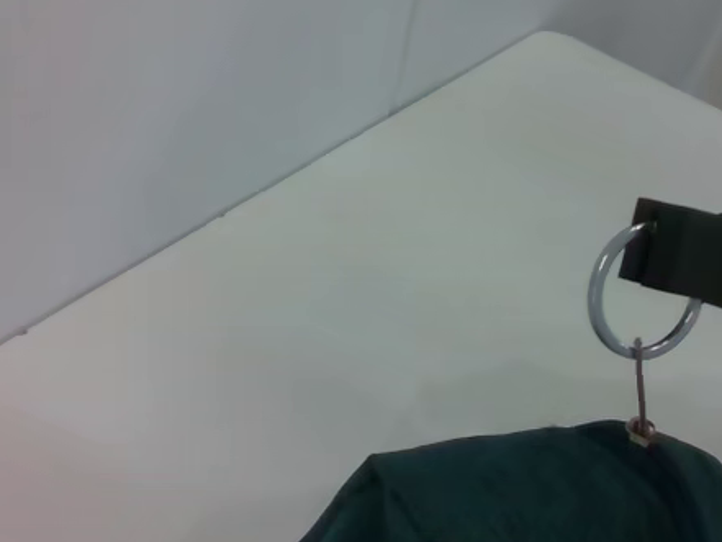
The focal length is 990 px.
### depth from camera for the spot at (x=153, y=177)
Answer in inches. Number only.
18.6

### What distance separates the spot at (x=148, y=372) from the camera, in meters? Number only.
0.452

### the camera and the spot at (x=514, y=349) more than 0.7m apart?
No.

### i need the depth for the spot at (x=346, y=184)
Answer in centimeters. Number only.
57.8

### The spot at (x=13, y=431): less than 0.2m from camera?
No.

